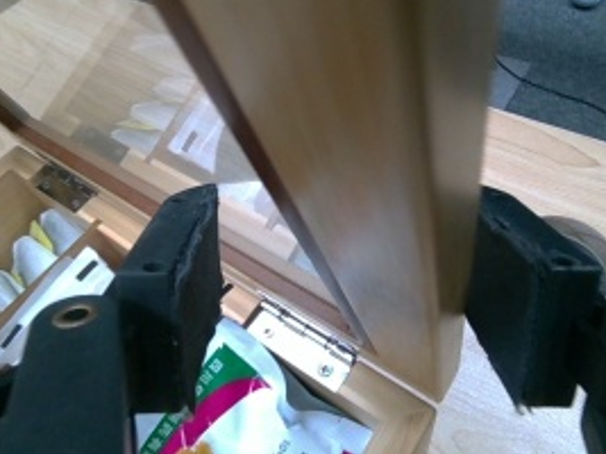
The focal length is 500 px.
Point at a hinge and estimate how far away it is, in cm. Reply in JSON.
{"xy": [293, 337], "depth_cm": 16.5}
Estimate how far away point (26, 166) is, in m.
0.24
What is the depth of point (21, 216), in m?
0.25
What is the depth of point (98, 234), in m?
0.21
